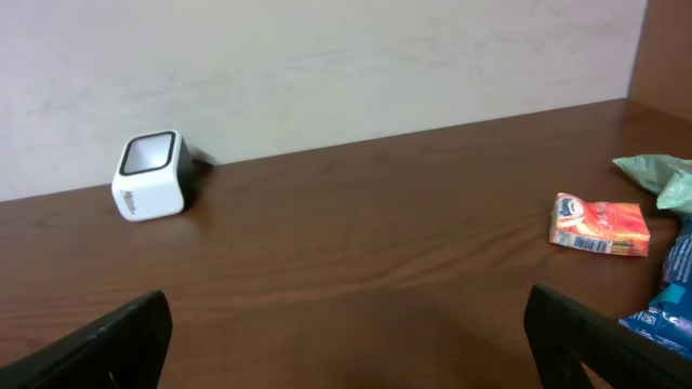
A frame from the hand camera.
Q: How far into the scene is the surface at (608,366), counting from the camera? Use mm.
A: approx. 65 mm
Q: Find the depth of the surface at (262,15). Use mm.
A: approx. 510 mm
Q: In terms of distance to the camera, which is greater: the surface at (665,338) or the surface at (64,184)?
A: the surface at (64,184)
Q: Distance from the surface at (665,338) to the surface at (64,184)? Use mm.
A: approx. 811 mm
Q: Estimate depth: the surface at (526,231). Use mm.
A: approx. 359 mm
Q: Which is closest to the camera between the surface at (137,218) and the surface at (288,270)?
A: the surface at (288,270)
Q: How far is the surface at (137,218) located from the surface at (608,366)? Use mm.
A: approx. 513 mm
